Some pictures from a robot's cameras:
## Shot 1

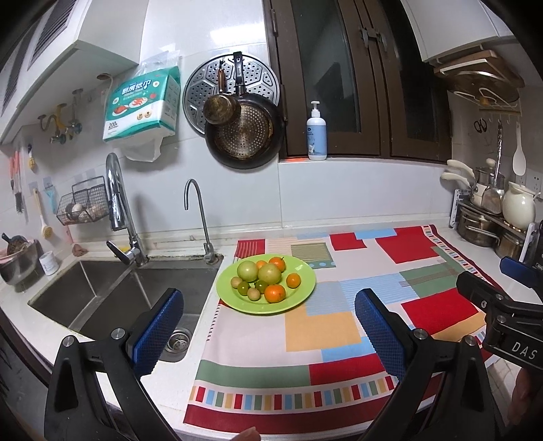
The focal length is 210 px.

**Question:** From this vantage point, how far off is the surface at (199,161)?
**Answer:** 60cm

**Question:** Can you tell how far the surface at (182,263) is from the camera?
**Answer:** 63cm

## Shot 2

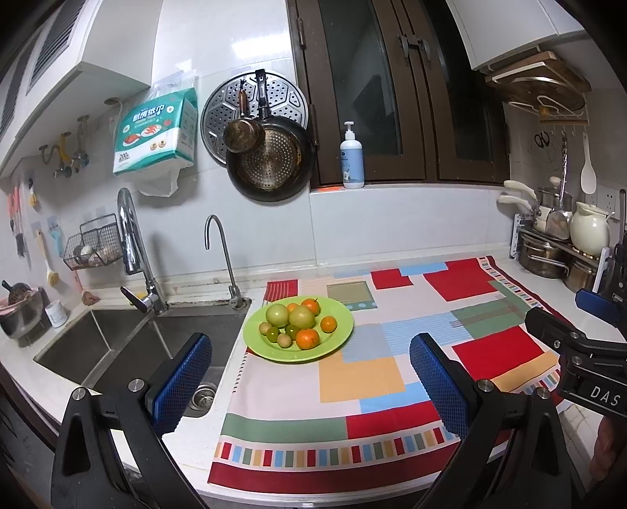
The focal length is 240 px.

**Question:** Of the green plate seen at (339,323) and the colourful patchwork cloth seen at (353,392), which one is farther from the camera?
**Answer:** The green plate

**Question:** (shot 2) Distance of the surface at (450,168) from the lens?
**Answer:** 65cm

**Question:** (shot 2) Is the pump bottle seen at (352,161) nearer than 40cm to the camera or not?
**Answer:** Nope

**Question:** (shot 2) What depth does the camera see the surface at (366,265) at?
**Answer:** 68cm

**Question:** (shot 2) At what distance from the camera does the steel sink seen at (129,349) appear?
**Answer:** 47cm

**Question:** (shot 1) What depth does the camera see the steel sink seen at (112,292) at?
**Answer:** 48cm

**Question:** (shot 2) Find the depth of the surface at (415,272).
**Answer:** 65cm

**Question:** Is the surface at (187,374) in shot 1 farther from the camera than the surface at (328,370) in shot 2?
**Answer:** Nope

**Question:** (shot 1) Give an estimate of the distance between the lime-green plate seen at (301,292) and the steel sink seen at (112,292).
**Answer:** 55cm

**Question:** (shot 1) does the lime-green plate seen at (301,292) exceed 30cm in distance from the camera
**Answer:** Yep

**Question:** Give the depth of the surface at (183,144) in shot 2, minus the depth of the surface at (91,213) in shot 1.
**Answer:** -8cm

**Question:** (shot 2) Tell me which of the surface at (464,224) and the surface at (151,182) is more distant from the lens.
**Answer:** The surface at (464,224)

